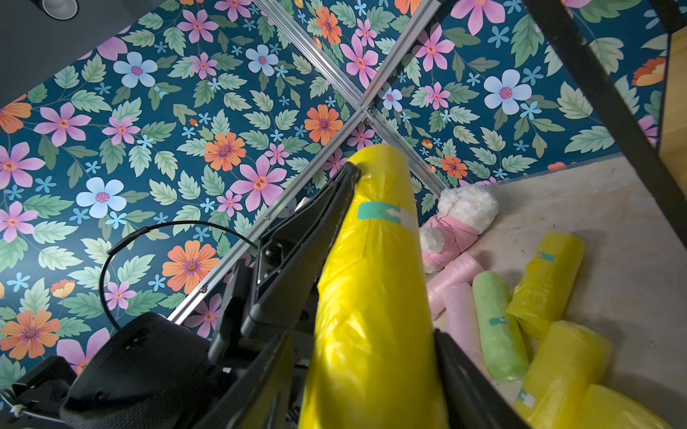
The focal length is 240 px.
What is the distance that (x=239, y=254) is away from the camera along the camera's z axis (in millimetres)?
617

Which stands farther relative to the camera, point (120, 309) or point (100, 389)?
point (120, 309)

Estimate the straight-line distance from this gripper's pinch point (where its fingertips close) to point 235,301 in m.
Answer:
0.06

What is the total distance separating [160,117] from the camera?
2.024 feet

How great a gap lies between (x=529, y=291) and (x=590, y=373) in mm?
98

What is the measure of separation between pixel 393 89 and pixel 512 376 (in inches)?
24.04

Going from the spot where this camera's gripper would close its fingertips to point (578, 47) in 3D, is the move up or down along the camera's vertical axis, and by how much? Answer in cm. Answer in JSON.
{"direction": "up", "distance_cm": 13.1}

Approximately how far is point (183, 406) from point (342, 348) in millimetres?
132

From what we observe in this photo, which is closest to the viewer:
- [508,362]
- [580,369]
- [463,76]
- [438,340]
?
[438,340]

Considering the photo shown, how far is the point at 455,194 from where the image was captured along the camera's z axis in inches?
20.49

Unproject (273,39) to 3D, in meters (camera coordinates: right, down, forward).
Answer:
(-0.244, -0.474, 0.718)

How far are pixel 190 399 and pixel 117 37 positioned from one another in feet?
2.78

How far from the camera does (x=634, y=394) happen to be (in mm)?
223

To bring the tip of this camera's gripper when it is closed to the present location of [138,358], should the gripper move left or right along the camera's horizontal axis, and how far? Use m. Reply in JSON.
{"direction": "left", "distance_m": 0.125}

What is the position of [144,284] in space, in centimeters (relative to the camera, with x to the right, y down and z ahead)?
(-50.9, 17.0, 58.0)

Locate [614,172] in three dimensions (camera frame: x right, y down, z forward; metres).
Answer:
(0.417, -0.055, 0.386)

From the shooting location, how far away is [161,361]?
5.52 inches

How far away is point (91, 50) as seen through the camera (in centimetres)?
58.5

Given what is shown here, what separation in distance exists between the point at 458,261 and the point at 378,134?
1.524 feet

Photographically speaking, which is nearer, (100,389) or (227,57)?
(100,389)

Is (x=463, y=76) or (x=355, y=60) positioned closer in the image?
(x=463, y=76)

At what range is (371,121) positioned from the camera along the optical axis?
2.484ft

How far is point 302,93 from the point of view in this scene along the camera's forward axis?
73.0 centimetres

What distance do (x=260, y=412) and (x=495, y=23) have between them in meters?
0.56

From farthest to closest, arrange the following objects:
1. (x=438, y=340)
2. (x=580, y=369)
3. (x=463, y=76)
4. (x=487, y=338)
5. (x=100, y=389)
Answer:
(x=463, y=76) → (x=487, y=338) → (x=580, y=369) → (x=100, y=389) → (x=438, y=340)

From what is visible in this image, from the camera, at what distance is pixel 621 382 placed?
234mm

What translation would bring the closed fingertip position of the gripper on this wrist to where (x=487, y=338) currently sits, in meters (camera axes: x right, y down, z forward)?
(0.173, 0.108, 0.221)
